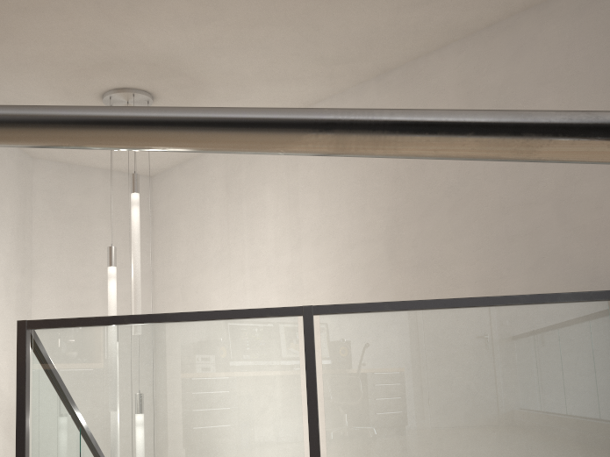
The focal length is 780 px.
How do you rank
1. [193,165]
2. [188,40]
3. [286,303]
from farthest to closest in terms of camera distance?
1. [193,165]
2. [286,303]
3. [188,40]

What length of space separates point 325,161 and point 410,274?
3.93 ft

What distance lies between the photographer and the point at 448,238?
16.1 ft

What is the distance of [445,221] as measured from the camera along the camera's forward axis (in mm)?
4934

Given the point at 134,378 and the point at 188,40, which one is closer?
the point at 134,378

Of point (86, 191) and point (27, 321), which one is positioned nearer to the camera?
point (27, 321)

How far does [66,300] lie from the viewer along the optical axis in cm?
682

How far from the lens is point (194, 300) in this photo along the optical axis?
6.91m

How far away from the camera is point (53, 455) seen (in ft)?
13.0

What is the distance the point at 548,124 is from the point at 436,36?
4.90 meters

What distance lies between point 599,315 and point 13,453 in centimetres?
451

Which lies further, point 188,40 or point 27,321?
point 188,40

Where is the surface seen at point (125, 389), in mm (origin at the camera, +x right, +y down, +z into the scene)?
(-942, 841, 4005)

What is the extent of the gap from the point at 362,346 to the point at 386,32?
78.6 inches

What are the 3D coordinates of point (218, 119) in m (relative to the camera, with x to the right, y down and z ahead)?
(-0.03, -0.03, 0.24)

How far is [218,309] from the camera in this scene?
261 inches

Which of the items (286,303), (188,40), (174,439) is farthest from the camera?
(286,303)

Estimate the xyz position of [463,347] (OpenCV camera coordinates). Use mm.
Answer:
(802, 605, 3965)

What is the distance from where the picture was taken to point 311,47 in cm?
498

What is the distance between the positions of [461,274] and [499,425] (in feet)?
3.80

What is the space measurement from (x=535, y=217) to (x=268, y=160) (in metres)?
2.49

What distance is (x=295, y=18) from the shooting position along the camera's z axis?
4579 mm

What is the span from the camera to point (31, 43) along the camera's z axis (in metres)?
4.67
